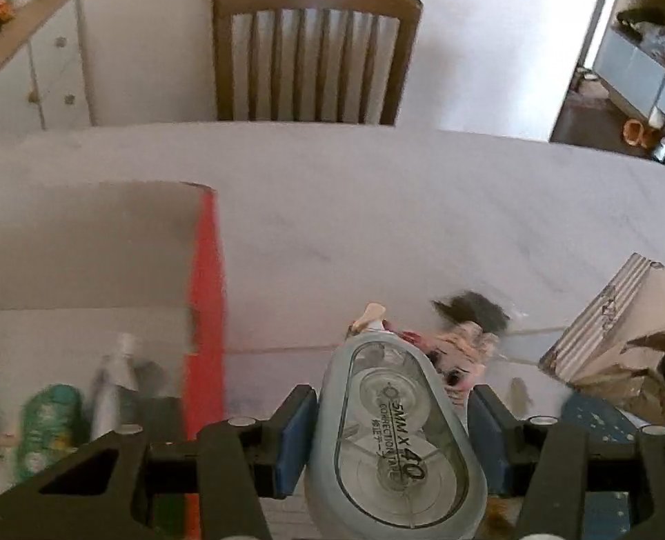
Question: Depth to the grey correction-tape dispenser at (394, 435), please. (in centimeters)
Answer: Roughly 12.7 cm

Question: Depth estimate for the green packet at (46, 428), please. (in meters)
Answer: Roughly 0.246 m

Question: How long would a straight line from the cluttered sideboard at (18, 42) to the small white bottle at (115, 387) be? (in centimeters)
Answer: Roughly 75.6 cm

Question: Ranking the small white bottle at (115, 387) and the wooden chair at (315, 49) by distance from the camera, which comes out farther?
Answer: The wooden chair

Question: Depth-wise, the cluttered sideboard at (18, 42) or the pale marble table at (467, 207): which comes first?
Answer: The pale marble table

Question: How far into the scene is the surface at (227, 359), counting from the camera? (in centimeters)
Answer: Roughly 34.6 cm

